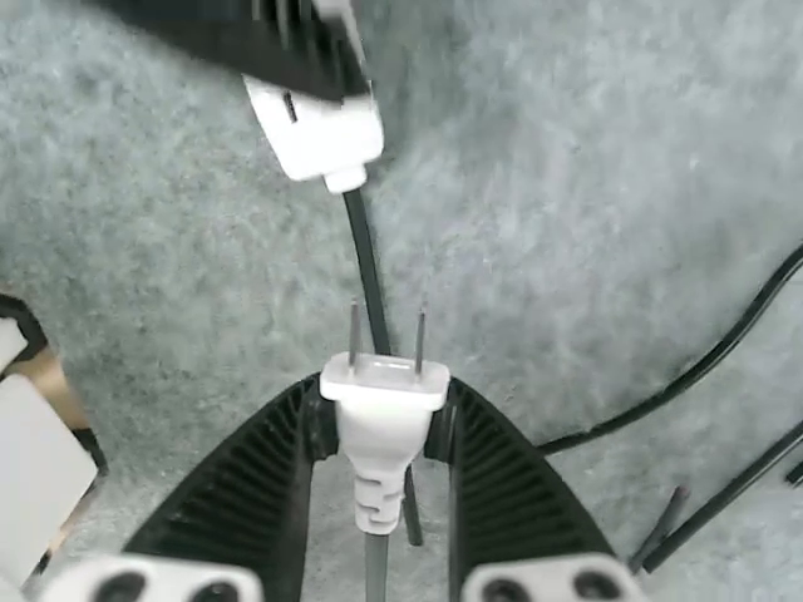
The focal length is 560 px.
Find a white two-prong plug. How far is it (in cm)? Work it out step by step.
Pixel: (389, 398)
Endpoints: (321, 394), (425, 434)
Span in pixels = sqrt((425 - 321)^2 + (434 - 394)^2) = 111 px
True span ≈ 2.4 cm
Depth = focal length * true span / span in pixels = 560 * 2.4 / 111 = 12.1 cm
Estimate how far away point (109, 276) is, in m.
0.181
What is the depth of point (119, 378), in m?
0.196
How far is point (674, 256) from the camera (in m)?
0.184
